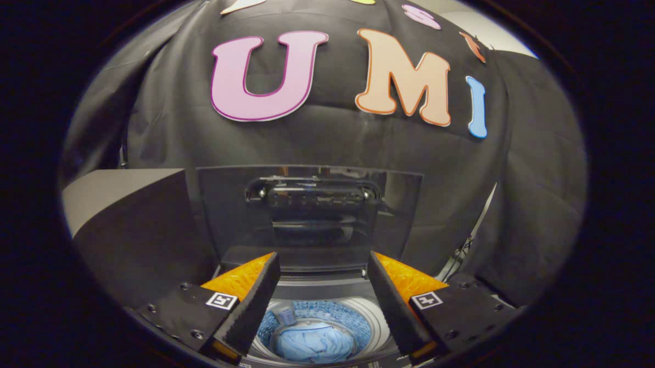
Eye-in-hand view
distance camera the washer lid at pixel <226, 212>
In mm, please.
253
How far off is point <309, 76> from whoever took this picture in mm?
357
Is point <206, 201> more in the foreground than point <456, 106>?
Yep.
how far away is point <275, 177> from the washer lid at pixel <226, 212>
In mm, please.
109
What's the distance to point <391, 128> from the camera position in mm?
427
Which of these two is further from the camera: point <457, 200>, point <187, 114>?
point <457, 200>
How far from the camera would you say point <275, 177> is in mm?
244
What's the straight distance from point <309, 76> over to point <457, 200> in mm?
664
